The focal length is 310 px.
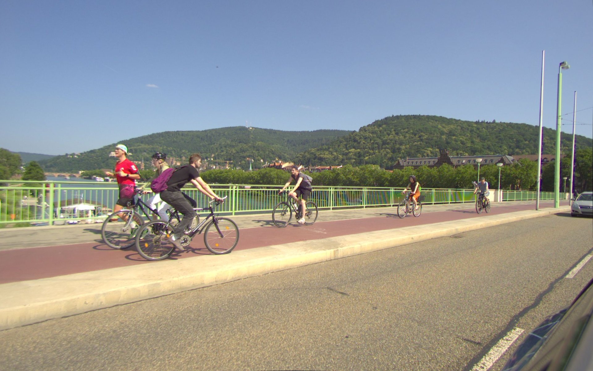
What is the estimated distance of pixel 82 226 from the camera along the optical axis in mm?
7424

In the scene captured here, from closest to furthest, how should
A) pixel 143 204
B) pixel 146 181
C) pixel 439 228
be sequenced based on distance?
pixel 146 181, pixel 143 204, pixel 439 228

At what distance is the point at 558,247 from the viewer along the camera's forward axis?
782 centimetres

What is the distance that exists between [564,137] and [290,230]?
85.2ft

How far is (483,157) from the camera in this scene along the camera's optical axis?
25.0 meters

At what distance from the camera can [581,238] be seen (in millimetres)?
9263

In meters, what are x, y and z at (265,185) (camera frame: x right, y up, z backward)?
(-1.01, -0.11, -11.42)

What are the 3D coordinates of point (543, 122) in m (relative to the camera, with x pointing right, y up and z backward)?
(15.97, 3.64, -19.50)

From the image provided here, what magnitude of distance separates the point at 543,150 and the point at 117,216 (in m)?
23.8

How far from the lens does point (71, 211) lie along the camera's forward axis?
7.73 metres

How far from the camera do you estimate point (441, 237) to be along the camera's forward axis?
891 centimetres

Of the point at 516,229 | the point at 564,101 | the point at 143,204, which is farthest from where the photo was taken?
the point at 564,101

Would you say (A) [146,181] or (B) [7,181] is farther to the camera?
(B) [7,181]

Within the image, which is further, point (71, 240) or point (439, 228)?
point (439, 228)

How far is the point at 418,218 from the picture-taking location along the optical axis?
11997mm

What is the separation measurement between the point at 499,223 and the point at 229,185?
35.9ft

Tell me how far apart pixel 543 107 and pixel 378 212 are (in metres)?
14.9

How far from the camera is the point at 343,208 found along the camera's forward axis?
47.5 ft

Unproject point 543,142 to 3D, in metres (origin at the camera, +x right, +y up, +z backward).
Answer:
(15.95, 2.40, -19.48)

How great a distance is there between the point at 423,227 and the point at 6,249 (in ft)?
32.6

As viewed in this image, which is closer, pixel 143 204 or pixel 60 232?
pixel 143 204

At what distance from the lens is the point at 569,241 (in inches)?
341

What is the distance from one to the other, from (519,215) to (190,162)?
617 inches
